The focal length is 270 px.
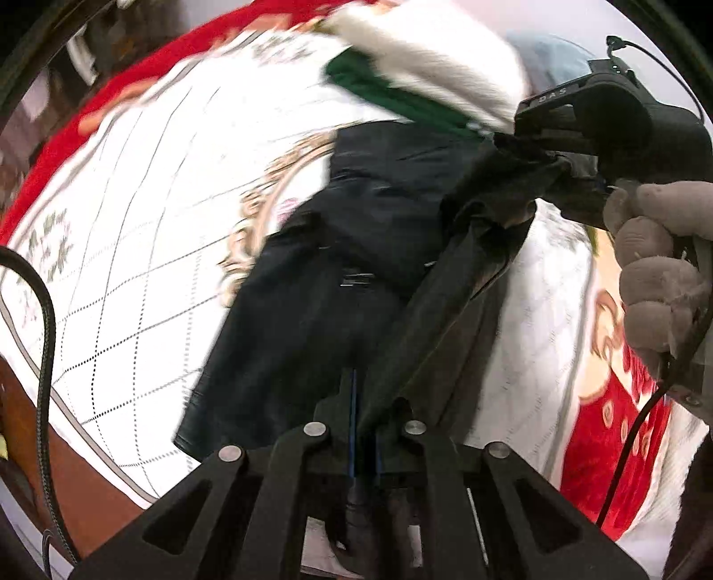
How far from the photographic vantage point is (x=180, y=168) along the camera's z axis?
26.3 cm

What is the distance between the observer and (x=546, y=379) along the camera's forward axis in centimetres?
29.3

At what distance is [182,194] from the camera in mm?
255

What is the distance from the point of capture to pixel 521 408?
0.273m

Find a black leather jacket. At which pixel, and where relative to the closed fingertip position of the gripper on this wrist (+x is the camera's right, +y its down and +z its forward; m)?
[357, 232], offset (0.002, -0.093, 0.090)

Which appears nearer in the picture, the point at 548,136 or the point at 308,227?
the point at 548,136

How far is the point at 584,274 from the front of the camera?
1.206ft

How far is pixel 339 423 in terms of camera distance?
3.54 inches

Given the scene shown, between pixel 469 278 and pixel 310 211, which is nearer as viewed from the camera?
pixel 469 278

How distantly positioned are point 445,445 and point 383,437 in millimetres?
22

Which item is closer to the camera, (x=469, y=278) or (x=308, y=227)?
(x=469, y=278)

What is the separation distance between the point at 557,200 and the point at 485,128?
1.093ft

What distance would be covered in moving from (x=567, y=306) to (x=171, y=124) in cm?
67.7

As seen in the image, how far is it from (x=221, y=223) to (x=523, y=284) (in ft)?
1.250

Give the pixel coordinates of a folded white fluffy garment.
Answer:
(424, 58)

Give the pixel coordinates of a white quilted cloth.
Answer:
[134, 223]

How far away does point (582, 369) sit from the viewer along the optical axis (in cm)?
31.2

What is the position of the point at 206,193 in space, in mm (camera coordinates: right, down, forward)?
(-172, -126, 263)

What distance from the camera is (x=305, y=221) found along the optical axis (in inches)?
9.02

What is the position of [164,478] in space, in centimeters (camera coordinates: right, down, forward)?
(-14.9, 13.6, 14.1)
